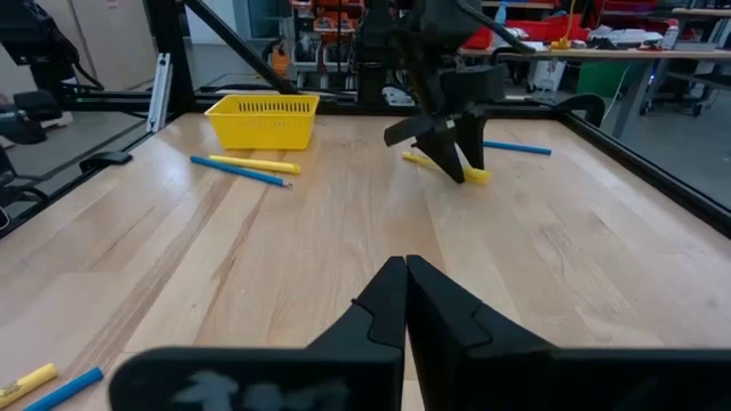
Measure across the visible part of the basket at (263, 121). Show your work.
Actual size ≈ 14.3 cm
Edges: (211, 122), (313, 122)
Size in pixels = 313 - 211 = 102 px
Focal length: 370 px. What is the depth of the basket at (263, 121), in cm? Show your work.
Depth = focal length * actual size / size in pixels = 370 * 14.3 / 102 = 51.9 cm
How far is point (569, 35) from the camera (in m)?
2.282
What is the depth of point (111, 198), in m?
0.418
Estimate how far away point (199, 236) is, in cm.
35.6
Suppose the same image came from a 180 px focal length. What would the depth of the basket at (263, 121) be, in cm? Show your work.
Depth = focal length * actual size / size in pixels = 180 * 14.3 / 102 = 25.2 cm
